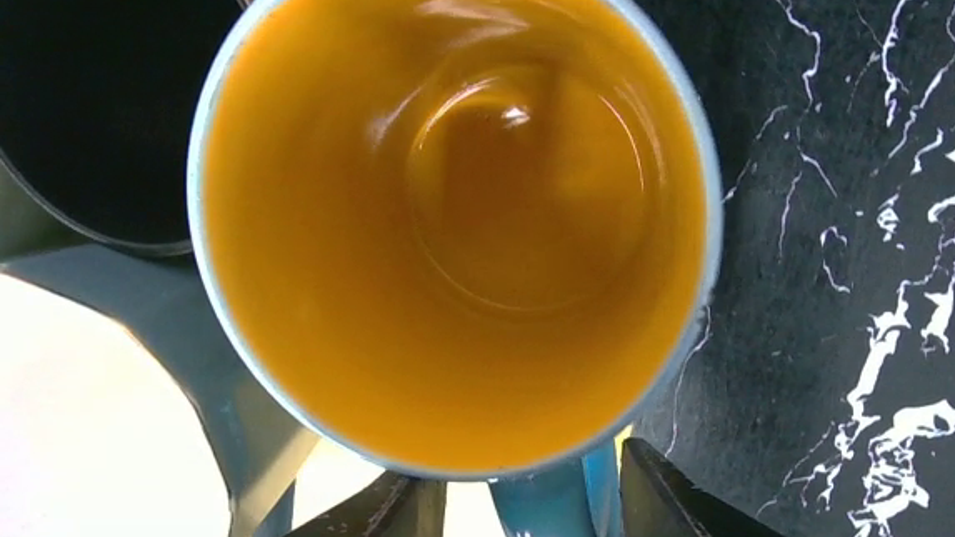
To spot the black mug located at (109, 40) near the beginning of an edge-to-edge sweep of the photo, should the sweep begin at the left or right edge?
Left.

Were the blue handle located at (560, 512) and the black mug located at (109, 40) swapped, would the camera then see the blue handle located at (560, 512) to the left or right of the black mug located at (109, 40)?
Left.

